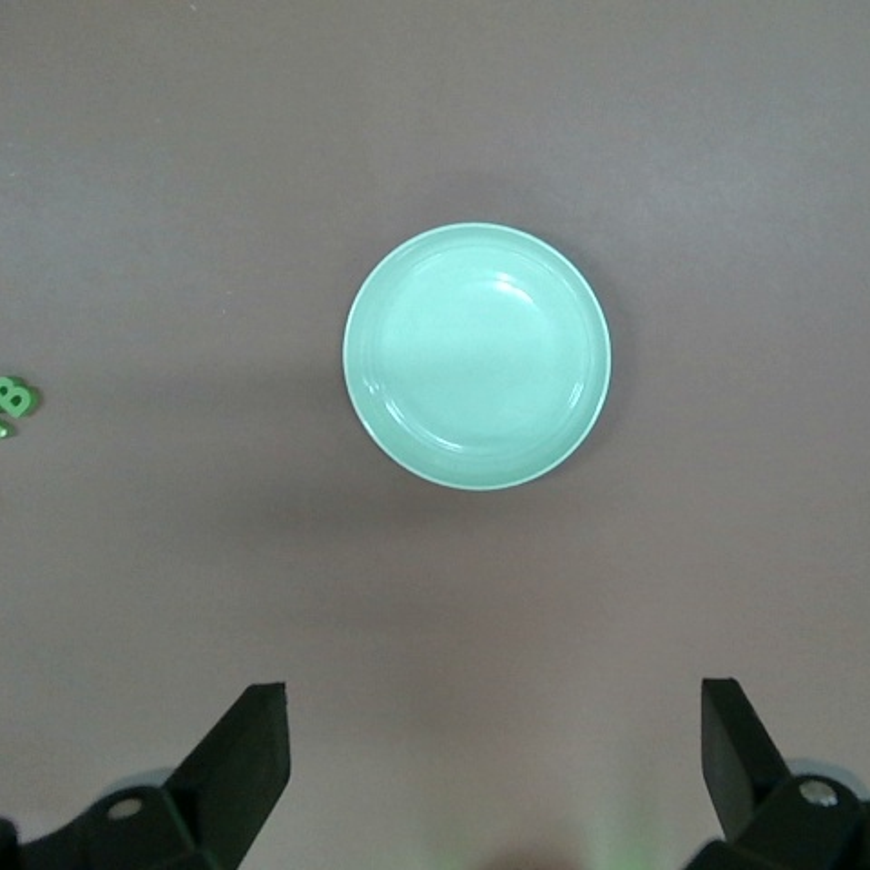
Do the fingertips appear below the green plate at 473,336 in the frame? yes
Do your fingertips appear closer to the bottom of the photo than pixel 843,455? yes
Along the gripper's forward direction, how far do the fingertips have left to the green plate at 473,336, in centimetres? 38.5
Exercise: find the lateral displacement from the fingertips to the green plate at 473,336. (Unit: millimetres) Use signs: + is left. 36
